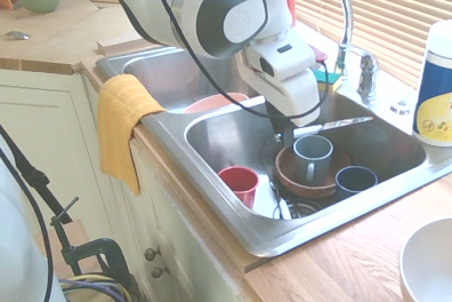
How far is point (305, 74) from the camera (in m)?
0.623
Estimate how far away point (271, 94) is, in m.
0.691
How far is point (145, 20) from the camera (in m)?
0.569
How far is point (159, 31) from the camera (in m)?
0.567
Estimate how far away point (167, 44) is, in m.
0.582
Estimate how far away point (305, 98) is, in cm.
62.8
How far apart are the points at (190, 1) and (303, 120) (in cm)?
22.2
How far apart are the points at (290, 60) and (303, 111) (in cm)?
7.4
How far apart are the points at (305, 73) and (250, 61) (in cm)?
8.1
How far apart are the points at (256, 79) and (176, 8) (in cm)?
20.9
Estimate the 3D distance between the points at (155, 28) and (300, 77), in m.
0.200
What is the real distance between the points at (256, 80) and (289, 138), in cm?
11.5
